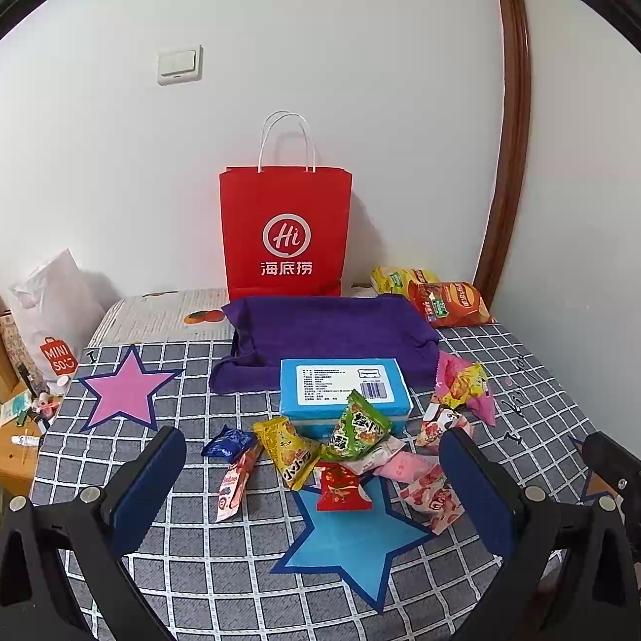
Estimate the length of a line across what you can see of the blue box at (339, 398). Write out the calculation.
Actual size ≈ 15.5 cm
Opposite edges: (280, 399), (410, 398)
Apparent size = √((410 - 280)² + (399 - 398)²) = 130 px
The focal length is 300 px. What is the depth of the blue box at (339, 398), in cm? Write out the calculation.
Depth = focal length × actual size / apparent size = 300 × 15.5 / 130 = 35.8 cm
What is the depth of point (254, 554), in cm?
23.4
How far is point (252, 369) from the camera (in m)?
0.406
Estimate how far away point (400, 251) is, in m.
0.707
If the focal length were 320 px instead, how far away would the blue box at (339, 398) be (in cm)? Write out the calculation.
Depth = focal length × actual size / apparent size = 320 × 15.5 / 130 = 38.2 cm
